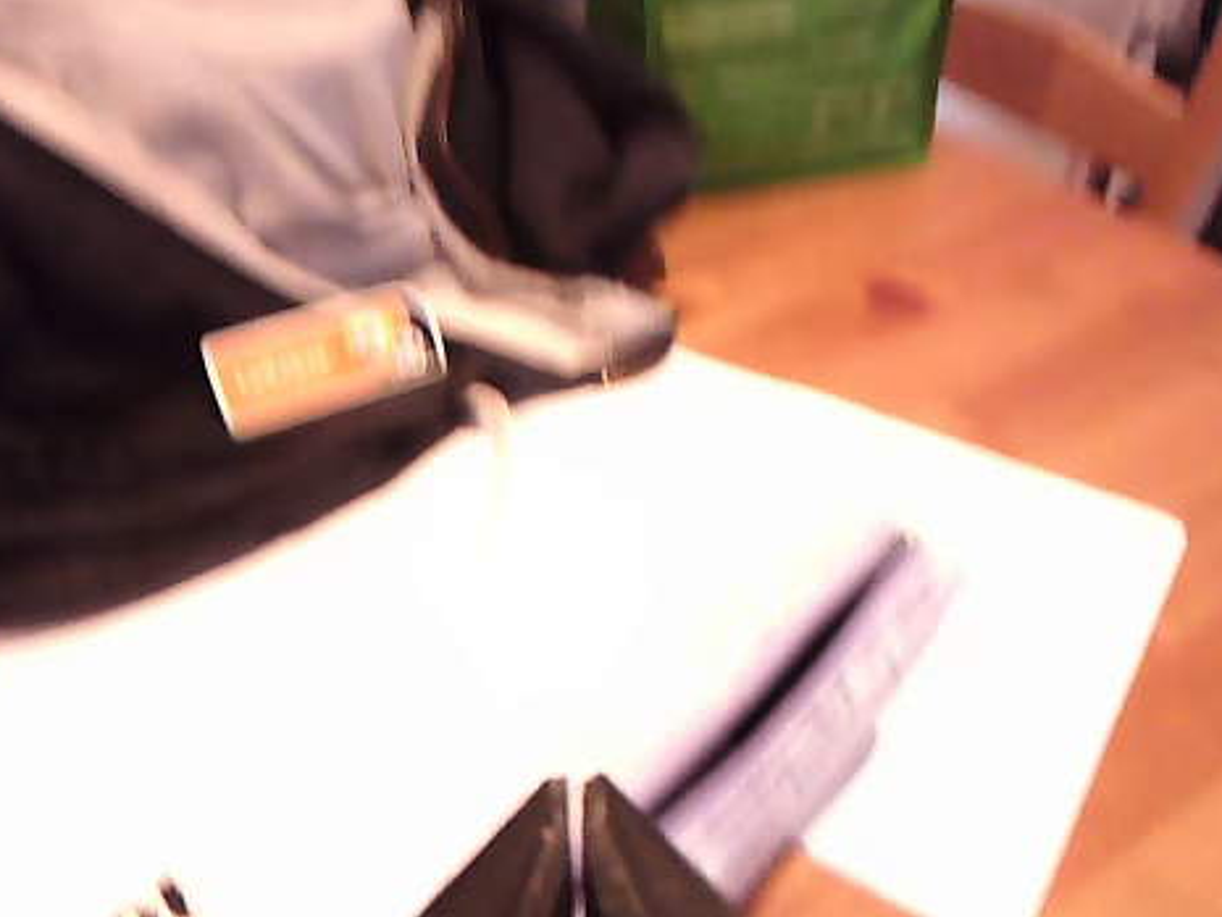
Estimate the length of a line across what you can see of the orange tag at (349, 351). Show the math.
Actual span ≈ 10.0 cm
Edge pixels: (213, 391), (435, 327)
Span in pixels = √((435 - 213)² + (391 - 327)²) = 231 px
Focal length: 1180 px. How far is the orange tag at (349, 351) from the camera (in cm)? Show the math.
Distance = focal length × actual span / span in pixels = 1180 × 10.0 / 231 = 51.1 cm
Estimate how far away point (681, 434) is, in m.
0.496
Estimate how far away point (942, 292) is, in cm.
57.4
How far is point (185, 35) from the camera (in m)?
0.476
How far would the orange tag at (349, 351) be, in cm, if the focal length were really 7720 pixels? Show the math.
Distance = focal length × actual span / span in pixels = 7720 × 10.0 / 231 = 334.2 cm
